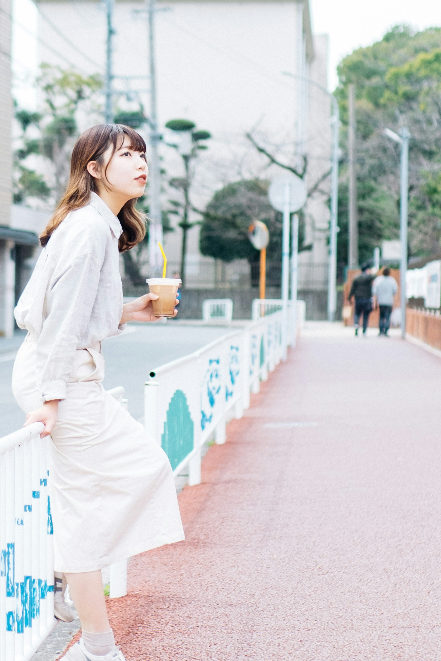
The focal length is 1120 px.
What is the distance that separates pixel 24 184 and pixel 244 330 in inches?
1388

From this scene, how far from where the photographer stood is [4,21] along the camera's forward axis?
3081 cm

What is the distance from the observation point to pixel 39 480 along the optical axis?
369 centimetres

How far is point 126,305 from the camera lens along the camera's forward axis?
382 cm

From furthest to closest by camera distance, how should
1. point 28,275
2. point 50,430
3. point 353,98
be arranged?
point 353,98, point 28,275, point 50,430

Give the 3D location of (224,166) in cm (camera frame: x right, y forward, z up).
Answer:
(17, 4716, 698)

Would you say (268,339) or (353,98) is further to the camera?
(353,98)

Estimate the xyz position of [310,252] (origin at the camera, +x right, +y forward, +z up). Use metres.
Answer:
(4.14, 51.52, 3.63)

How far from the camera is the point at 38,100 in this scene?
4425 centimetres

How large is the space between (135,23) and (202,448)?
45.3 meters

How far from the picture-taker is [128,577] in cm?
541

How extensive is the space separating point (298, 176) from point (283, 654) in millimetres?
38423

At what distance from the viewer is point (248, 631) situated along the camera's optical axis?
14.8ft

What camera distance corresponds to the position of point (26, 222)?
33.9 metres

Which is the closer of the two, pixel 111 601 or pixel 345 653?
pixel 345 653

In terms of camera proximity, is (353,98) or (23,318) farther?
(353,98)

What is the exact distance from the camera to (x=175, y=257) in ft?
159

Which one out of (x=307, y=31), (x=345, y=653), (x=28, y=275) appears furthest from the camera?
(x=307, y=31)

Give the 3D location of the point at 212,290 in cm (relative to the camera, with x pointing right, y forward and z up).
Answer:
(-34, 4614, 167)

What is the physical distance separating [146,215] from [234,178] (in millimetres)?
44167

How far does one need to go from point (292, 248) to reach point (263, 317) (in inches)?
599

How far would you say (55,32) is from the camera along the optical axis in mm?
50708

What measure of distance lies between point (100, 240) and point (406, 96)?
1894 inches
